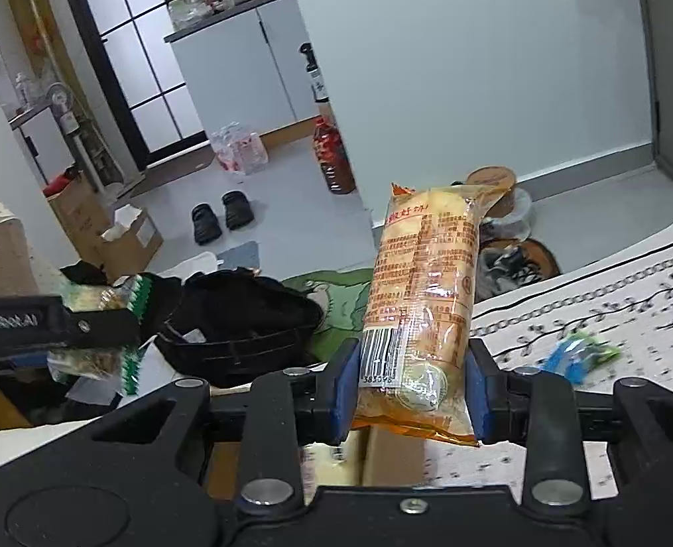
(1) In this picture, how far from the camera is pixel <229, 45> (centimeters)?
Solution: Pixel <229, 45> appears at a camera distance of 224 cm.
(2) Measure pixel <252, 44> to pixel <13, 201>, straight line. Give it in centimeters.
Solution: The Euclidean distance from pixel <252, 44> to pixel <13, 201> measures 139 cm.
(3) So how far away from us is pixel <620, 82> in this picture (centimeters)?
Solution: The camera sees pixel <620, 82> at a depth of 118 cm.
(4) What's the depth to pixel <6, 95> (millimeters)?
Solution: From where the picture was taken, pixel <6, 95> is about 2283 mm away.
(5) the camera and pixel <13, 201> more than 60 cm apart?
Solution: Yep
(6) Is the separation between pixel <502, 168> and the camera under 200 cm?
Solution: Yep
